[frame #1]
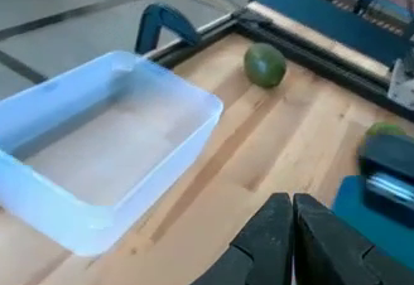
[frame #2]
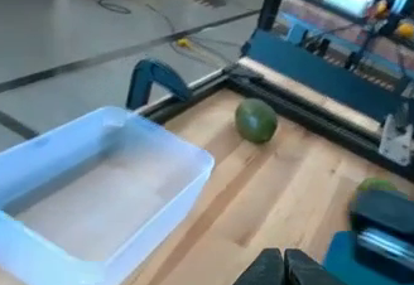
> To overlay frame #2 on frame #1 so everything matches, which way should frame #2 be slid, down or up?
up
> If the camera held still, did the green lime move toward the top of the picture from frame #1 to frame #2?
no
